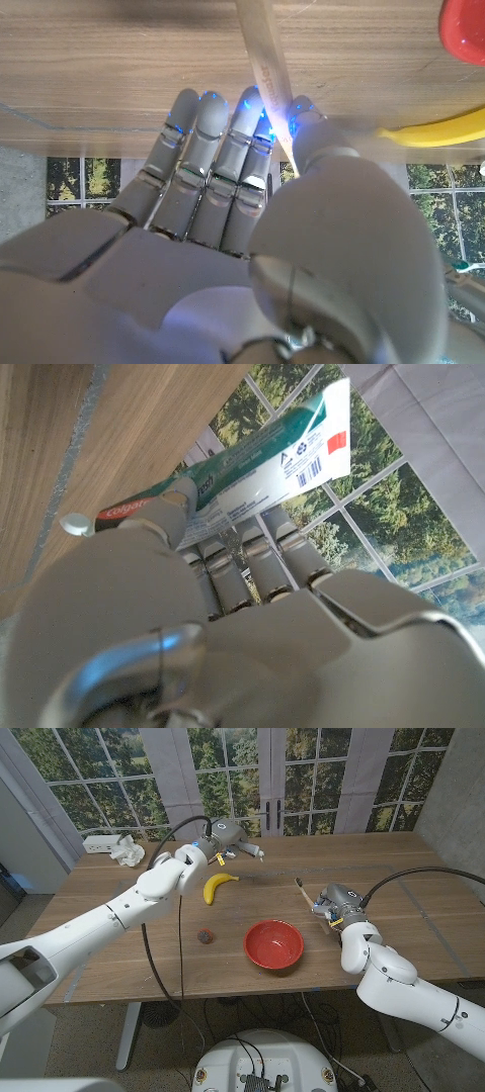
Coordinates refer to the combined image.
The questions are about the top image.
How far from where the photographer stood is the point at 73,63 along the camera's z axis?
227 mm

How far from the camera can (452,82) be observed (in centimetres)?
26.3

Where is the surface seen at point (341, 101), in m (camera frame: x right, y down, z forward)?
(0.130, -0.097, 0.307)

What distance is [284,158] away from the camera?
627 mm

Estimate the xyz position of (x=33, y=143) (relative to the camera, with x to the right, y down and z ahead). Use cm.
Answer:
(-48.6, -8.3, 51.0)

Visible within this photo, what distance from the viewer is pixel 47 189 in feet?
2.149

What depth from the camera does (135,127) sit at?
0.406 m

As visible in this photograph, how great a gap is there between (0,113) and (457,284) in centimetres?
64.1

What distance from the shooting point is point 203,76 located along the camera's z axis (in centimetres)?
25.1

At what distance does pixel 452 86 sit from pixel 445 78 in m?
0.027

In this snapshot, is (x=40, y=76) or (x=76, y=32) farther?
(x=40, y=76)

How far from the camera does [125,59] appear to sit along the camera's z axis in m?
0.221

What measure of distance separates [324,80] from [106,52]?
224mm

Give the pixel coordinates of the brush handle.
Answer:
[266,50]

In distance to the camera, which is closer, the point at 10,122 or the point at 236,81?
the point at 236,81

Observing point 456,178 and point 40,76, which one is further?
point 456,178

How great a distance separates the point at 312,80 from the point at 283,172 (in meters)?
0.421

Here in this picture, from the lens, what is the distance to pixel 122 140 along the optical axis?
48.0 cm
